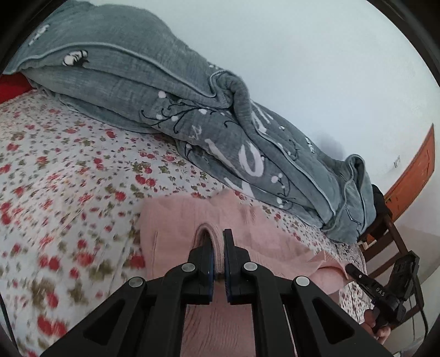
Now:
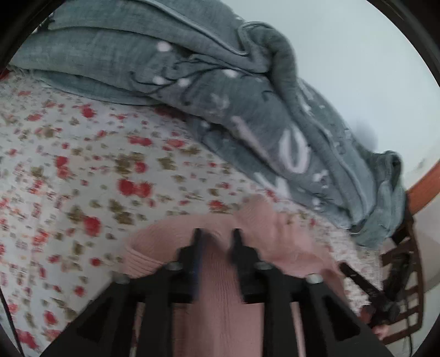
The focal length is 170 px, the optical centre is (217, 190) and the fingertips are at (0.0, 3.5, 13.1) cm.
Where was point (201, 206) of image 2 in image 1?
[186, 194]
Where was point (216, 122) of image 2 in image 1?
[195, 144]
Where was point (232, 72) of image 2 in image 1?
[204, 110]
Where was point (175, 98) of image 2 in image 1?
[169, 129]
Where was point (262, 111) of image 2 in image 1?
[224, 134]
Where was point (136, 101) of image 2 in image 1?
[142, 130]
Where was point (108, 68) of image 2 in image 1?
[127, 106]
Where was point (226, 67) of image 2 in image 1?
[200, 107]
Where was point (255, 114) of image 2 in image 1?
[220, 136]
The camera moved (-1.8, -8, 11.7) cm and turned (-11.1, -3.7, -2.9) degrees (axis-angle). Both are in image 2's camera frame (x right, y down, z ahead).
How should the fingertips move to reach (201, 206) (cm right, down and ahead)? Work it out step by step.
Same point in image 1: (186, 194)
Lens distortion: small
Without the rotation = (186, 194) rotated by (11.1, 3.7, 2.9) degrees = (198, 160)
Parallax in y = 160 - 206 = -46 px
Pixels from centre = 160 - 190 = -30 px
Depth = (focal length × move down - pixels from centre × move ahead) / parallax = (170 × (-8) - (-30) × 11.7) / (-46) = (-1360 - (-351)) / (-46) = -1009 / (-46) = 21.9 cm
Right of the camera = (x - centre x) × depth / focal length = (201 - 217) × 21.9 / 170 = -2.1 cm
Down from the camera = (y - centre y) × depth / focal length = (206 - 190) × 21.9 / 170 = 2.1 cm
From the fingertips = (right, down, depth) - fingertips = (-2.1, 2.1, 21.9) - (0.0, 3.5, 13.1) = (-2.1, -1.4, 8.8) cm
Between the fingers? no
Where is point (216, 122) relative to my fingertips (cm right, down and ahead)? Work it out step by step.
Same point in image 1: (195, 144)
Lens distortion: small
Without the rotation = (195, 144) rotated by (11.1, 3.7, 2.9) degrees = (208, 106)
Parallax in y = 106 - 122 = -16 px
Pixels from centre = 106 - 190 = -84 px
Depth = (focal length × move down - pixels from centre × move ahead) / parallax = (170 × (-8) - (-84) × 11.7) / (-16) = (-1360 - (-982.8)) / (-16) = -377.2 / (-16) = 23.6 cm
Right of the camera ≈ -0.1 cm
Down from the camera ≈ -10.1 cm
From the fingertips = (right, down, depth) - fingertips = (-0.1, -10.1, 23.6) - (0.0, 3.5, 13.1) = (-0.1, -13.6, 10.5) cm
Between the fingers? no
